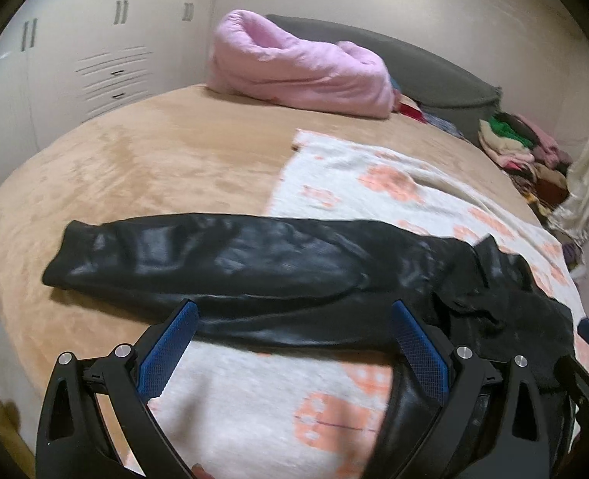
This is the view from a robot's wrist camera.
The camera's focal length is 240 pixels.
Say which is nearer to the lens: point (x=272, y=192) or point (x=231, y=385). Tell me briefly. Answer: Point (x=231, y=385).
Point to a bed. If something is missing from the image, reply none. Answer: (x=147, y=154)
